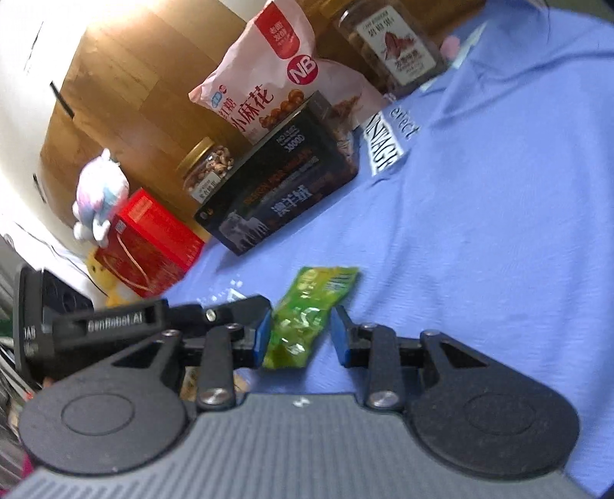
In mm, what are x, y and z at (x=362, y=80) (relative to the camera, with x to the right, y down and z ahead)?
(84, -224, 330)

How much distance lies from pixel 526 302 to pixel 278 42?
0.395 metres

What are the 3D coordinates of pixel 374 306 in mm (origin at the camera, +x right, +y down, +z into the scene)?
(39, 31, 141)

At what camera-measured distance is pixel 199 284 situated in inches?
15.94

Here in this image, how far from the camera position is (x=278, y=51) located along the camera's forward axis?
318mm

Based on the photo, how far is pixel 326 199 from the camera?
0.283 m

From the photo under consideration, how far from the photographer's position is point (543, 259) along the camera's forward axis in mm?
84

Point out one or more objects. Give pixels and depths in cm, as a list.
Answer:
- pink snack bag (261, 77): 33.9 cm
- red carton (150, 238): 49.0 cm
- plush toy (100, 196): 43.7 cm
- box (284, 192): 29.2 cm

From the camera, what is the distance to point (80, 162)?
0.516 m

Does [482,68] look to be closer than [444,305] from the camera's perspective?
No

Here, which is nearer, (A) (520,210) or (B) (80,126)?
(A) (520,210)

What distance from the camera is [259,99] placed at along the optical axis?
35.6 centimetres

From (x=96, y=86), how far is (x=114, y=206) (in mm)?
260

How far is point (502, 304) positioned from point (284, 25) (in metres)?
0.396

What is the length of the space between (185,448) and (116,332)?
10.9cm

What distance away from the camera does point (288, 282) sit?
0.225 meters

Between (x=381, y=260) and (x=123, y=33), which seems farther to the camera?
(x=123, y=33)

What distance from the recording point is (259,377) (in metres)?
0.170
